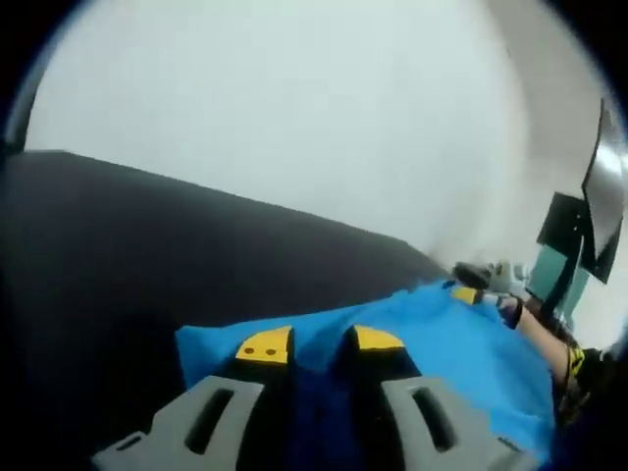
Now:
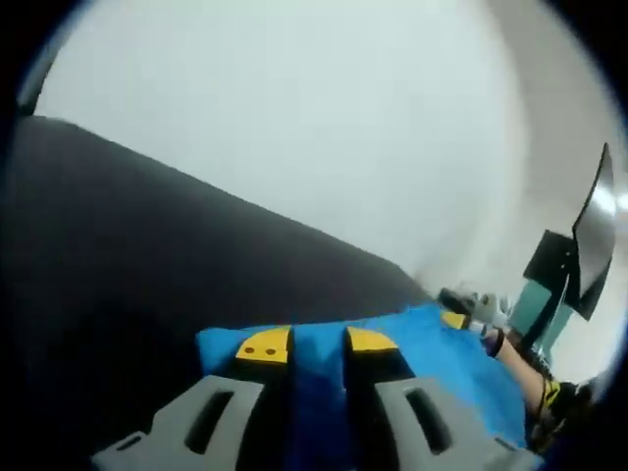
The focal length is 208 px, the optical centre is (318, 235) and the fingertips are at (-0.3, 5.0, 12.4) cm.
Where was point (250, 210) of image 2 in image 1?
[251, 206]
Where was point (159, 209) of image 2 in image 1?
[157, 218]
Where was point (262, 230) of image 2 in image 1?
[261, 223]
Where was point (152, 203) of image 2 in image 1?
[151, 213]
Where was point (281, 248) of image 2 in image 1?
[280, 239]
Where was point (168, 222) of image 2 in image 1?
[166, 228]
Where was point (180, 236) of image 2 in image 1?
[177, 240]
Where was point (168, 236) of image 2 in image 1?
[165, 242]
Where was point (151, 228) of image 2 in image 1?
[149, 236]
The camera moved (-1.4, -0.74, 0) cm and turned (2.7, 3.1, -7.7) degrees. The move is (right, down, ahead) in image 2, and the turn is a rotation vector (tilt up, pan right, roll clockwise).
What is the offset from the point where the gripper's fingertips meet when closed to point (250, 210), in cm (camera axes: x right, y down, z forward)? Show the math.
Same point in image 1: (251, 206)
Lens distortion: small
Without the rotation = (251, 206) rotated by (-2.7, -3.1, 7.7) degrees = (243, 206)
Parallax in x = 243 - 250 = -7 px, too small to triangulate
Depth by eye ~ 33.8 cm
Right of the camera ~ -11.5 cm
Down from the camera ~ -4.3 cm
Offset = (right, down, depth) - fingertips = (-11.5, -4.3, 33.8) - (-0.3, 5.0, 12.4) = (-11.2, -9.3, 21.4) cm
Would the fingertips close on that exact spot? no
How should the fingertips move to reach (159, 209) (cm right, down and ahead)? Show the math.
Same point in image 1: (157, 218)
Lens distortion: too large to triangulate
Depth by eye ~ 16.7 cm
Right of the camera ~ -16.4 cm
Down from the camera ~ -2.7 cm
Offset = (right, down, depth) - fingertips = (-16.4, -2.7, 16.7) - (-0.3, 5.0, 12.4) = (-16.1, -7.7, 4.3) cm
Would the fingertips close on that exact spot? no
